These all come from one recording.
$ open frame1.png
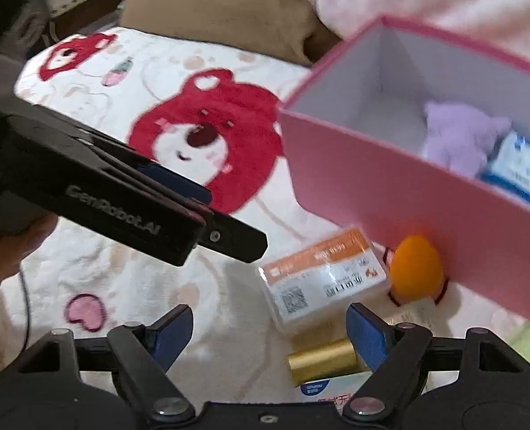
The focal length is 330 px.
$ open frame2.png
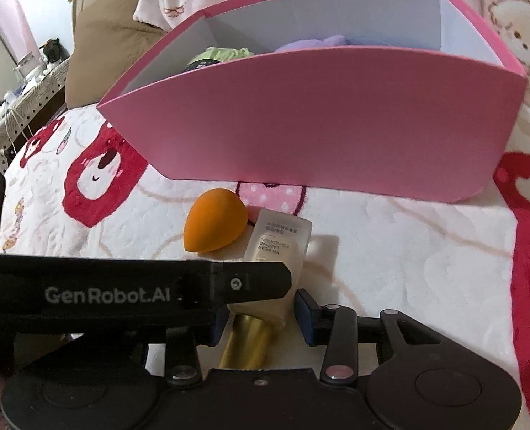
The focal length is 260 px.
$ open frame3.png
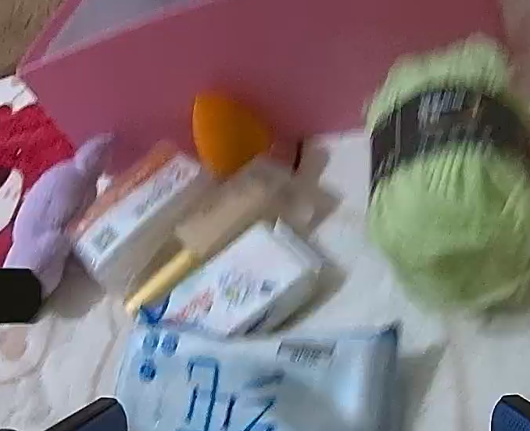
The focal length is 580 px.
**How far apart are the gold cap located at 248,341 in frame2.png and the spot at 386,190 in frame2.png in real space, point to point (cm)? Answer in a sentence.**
The straight-line distance between the gold cap located at 248,341 in frame2.png and the spot at 386,190 in frame2.png is 13.0cm.

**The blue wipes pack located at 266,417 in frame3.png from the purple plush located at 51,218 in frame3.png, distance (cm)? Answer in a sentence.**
Between the blue wipes pack located at 266,417 in frame3.png and the purple plush located at 51,218 in frame3.png, the distance is 19.9cm.

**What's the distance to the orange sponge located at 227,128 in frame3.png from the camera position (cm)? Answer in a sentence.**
The orange sponge located at 227,128 in frame3.png sits 31.3cm from the camera.

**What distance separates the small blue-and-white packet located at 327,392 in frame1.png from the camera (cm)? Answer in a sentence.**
The small blue-and-white packet located at 327,392 in frame1.png sits 18.6cm from the camera.

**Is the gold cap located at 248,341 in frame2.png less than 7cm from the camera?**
No.

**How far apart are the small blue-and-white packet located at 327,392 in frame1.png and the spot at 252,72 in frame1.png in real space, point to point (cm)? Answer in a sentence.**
Going straight from the small blue-and-white packet located at 327,392 in frame1.png to the spot at 252,72 in frame1.png covers 40.8cm.

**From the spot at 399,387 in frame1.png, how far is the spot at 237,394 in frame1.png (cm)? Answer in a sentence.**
The spot at 399,387 in frame1.png and the spot at 237,394 in frame1.png sit about 18.0cm from each other.

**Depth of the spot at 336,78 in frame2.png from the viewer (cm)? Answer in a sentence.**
The spot at 336,78 in frame2.png has a depth from the camera of 10.8cm.

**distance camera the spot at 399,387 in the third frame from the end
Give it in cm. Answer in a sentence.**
The camera sees the spot at 399,387 in the third frame from the end at a depth of 6.1cm.

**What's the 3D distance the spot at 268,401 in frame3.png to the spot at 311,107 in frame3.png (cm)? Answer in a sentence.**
As the crow flies, the spot at 268,401 in frame3.png to the spot at 311,107 in frame3.png is 17.2cm.

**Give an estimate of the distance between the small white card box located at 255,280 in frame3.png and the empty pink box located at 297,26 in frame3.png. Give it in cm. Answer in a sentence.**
Measured point to point, the small white card box located at 255,280 in frame3.png and the empty pink box located at 297,26 in frame3.png are 12.5cm apart.

